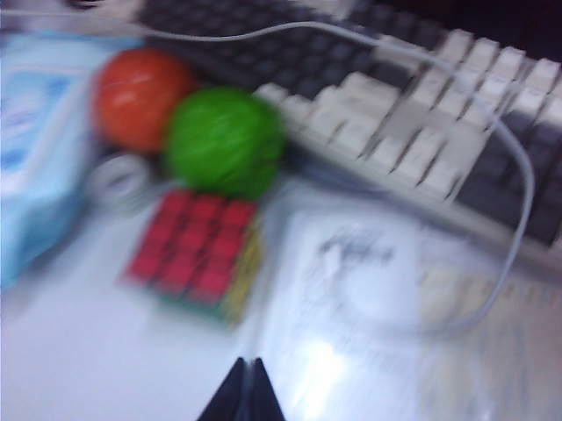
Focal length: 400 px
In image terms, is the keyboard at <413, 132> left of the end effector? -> nope
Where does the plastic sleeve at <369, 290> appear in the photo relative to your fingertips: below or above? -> In the photo, the plastic sleeve at <369, 290> is above the fingertips.
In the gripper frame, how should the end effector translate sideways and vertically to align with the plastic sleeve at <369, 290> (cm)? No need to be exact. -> Shift 6 cm right and 9 cm down.
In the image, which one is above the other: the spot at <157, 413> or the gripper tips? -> In the image, the gripper tips are above the spot at <157, 413>.
